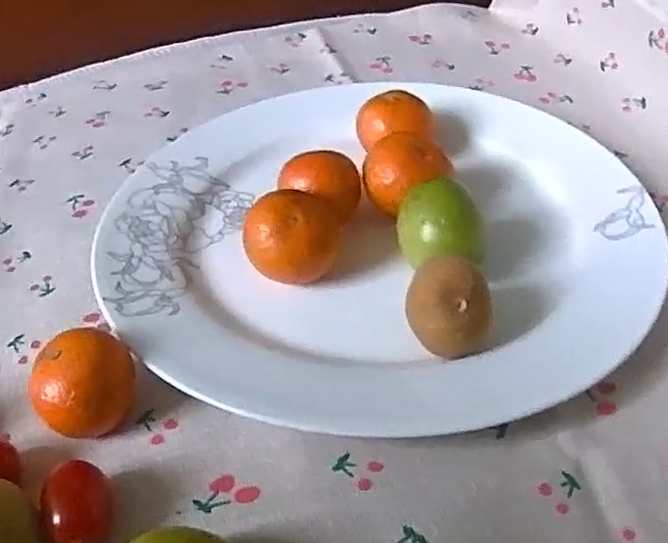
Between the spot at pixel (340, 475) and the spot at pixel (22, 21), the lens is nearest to the spot at pixel (340, 475).
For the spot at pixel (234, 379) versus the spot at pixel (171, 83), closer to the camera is the spot at pixel (234, 379).
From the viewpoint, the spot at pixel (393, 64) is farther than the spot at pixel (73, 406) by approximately 19 cm.
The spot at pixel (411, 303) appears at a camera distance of 21 cm.
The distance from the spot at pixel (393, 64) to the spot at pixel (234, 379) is 24 cm.
